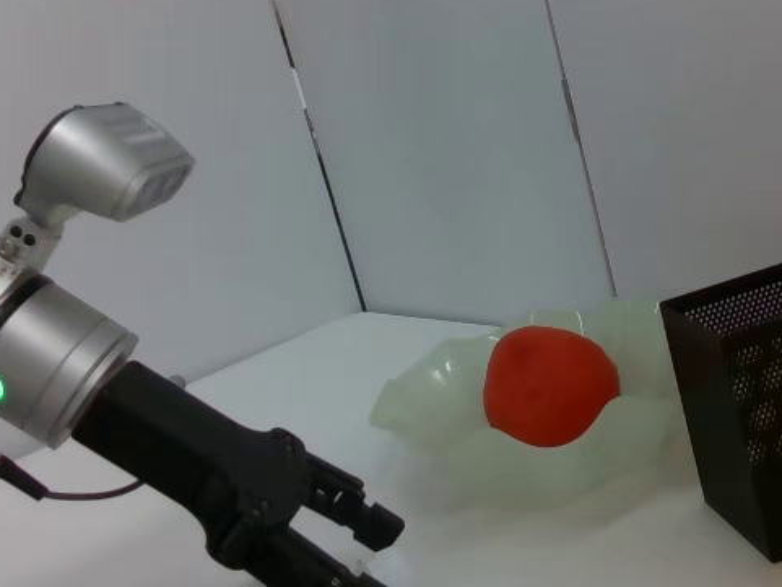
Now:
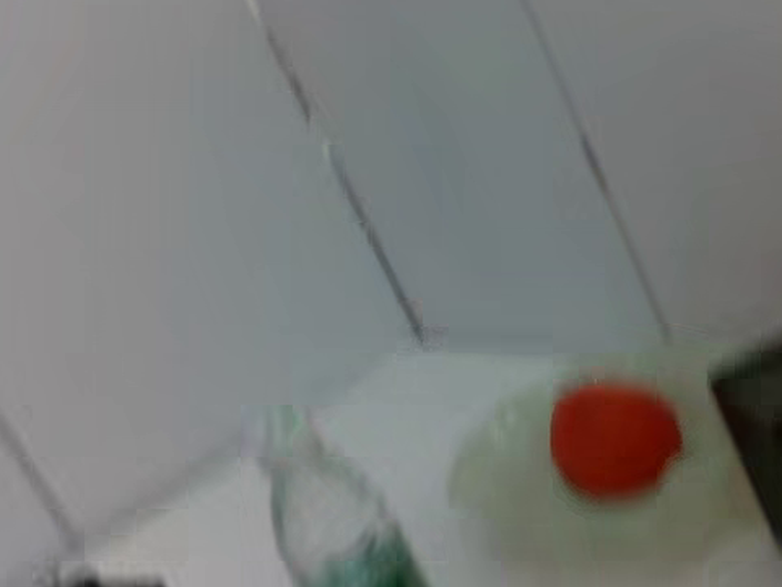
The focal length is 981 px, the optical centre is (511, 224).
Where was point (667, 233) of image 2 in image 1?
[635, 193]
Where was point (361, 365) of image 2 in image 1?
[300, 318]
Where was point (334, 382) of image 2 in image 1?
[268, 331]
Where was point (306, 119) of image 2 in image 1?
[282, 57]
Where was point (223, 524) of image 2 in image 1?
hidden
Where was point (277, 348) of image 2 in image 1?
[215, 284]
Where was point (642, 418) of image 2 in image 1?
[585, 360]
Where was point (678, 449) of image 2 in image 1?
[617, 398]
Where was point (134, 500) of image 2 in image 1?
hidden
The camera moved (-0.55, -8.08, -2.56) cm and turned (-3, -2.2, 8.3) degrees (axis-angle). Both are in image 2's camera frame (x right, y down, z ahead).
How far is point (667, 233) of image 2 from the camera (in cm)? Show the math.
Same point in image 1: (635, 193)
Lens distortion: small
Corrected for the turn = (635, 193) rotated by (3, 2.2, -8.3) degrees = (664, 121)
Parallax in y = 121 - 233 = -112 px
Pixels from centre = 121 - 224 = -103 px
Depth = (focal length * move down - pixels from centre * move ahead) / parallax = (981 * (-8.08) - (-103) * (-2.56)) / (-112) = (-7926.48 - 263.68) / (-112) = -8190.16 / (-112) = 73.1 cm
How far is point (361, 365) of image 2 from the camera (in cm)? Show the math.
Same point in image 1: (300, 318)
Lens distortion: small
Corrected for the turn = (300, 318) rotated by (3, 2.2, -8.3) degrees = (352, 292)
Parallax in y = 292 - 365 = -73 px
Pixels from centre = 292 - 224 = 68 px
Depth = (focal length * move down - pixels from centre * move ahead) / parallax = (981 * (-8.08) - 68 * (-2.56)) / (-73) = (-7926.48 - (-174.08)) / (-73) = -7752.4 / (-73) = 106.2 cm
